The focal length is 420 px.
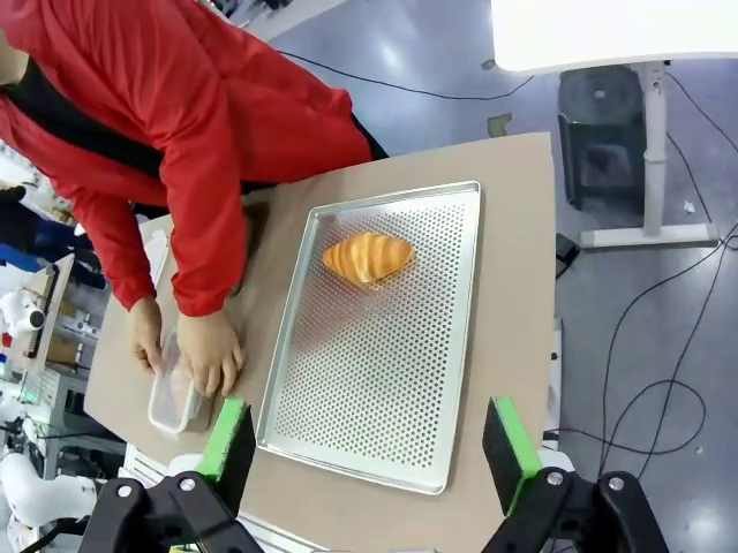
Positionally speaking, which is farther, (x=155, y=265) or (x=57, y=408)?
(x=57, y=408)

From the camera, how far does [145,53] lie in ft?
1.398

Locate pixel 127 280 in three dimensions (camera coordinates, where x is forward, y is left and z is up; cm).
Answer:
(69.7, 45.7, 0.8)

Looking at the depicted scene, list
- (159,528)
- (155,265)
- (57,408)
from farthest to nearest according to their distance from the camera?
(57,408)
(155,265)
(159,528)

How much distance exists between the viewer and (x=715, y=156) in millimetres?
1103

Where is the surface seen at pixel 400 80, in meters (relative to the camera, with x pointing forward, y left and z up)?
(2.159, -0.173, 1.152)

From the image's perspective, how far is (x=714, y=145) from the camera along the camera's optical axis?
3.641ft

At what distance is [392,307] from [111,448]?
1919 millimetres

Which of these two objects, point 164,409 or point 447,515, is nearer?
point 447,515

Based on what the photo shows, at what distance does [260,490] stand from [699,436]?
117.2 centimetres

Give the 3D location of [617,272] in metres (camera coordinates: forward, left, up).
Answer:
(1.194, -0.803, 0.040)

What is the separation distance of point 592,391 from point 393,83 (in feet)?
6.170

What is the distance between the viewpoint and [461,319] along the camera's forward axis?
498 millimetres

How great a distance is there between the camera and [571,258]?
1285 mm

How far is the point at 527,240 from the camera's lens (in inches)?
19.47

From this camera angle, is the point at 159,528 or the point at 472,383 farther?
the point at 472,383

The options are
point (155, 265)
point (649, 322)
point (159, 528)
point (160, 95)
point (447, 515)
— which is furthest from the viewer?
point (649, 322)

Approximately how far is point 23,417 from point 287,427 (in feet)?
5.972

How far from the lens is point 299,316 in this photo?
2.131 feet

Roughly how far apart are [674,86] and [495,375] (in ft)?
5.363

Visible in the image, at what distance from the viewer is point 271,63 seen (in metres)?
0.618

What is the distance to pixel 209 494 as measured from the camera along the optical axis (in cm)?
8.5

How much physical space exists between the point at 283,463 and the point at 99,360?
0.786 metres
